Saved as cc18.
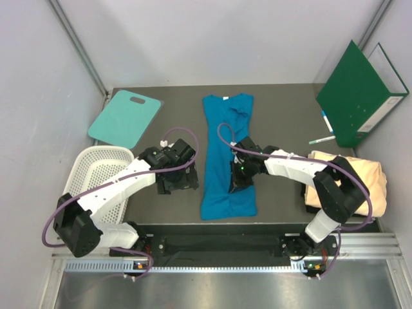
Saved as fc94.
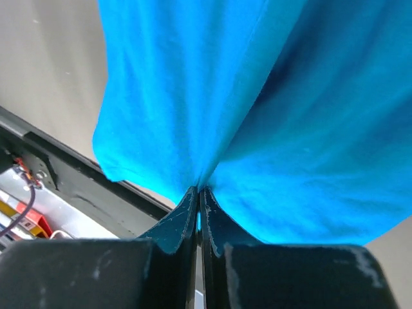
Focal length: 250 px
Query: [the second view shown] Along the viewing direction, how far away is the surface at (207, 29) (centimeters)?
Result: About 12.1 centimeters from the camera.
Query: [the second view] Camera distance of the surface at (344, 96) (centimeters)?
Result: It's 10.9 centimeters away.
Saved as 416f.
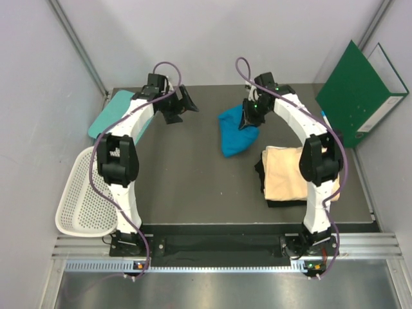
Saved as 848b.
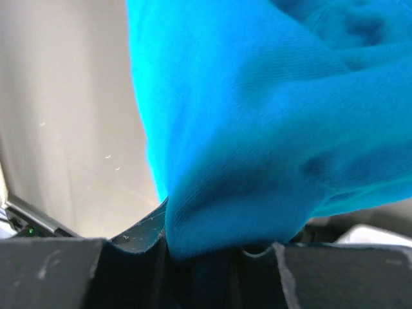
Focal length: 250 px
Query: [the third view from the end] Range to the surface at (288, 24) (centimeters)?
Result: The depth is 10.2 centimeters.
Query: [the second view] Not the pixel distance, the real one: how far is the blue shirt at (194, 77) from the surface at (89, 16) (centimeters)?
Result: ~8.1 centimeters
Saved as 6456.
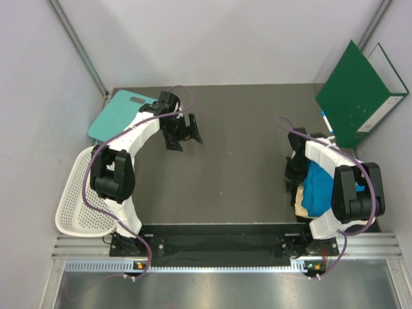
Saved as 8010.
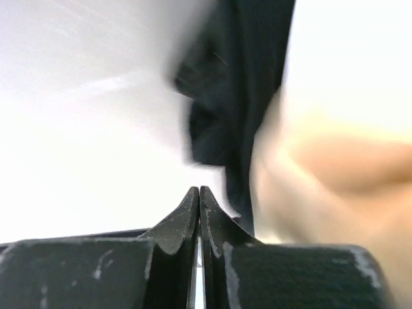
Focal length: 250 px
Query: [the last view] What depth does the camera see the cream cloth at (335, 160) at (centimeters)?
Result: 13.5 centimeters, roughly.
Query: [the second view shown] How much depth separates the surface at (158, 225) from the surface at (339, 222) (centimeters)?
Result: About 5.4 centimeters.
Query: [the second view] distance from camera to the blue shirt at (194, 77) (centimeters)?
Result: Depth: 14.2 centimeters.
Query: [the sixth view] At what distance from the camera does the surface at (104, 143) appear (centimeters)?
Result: Estimated at 16.8 centimeters.
